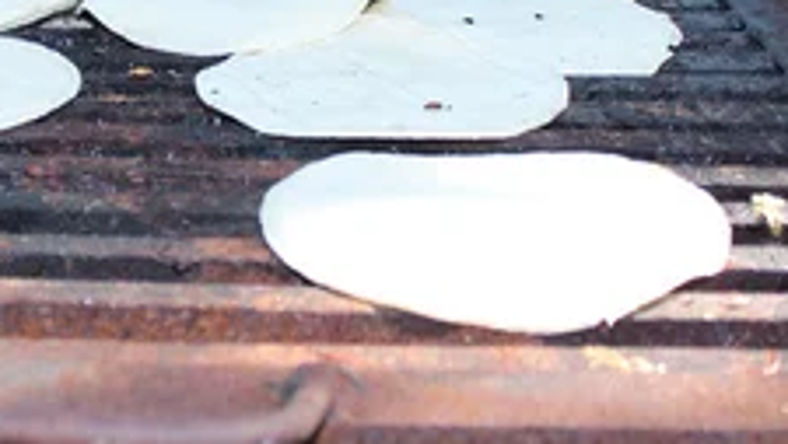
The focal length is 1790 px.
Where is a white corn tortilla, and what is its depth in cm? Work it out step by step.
Location: (499, 235)
Edge pixels: (260, 222), (730, 246)
Size in pixels = √((730 − 260)² + (246 − 222)²) = 471 px
Actual size ≈ 13.3 cm
Depth = focal length × actual size ÷ size in pixels = 1790 × 13.3 ÷ 471 = 50.5 cm
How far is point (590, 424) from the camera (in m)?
0.430
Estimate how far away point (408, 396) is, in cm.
44.1
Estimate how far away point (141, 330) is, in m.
0.471
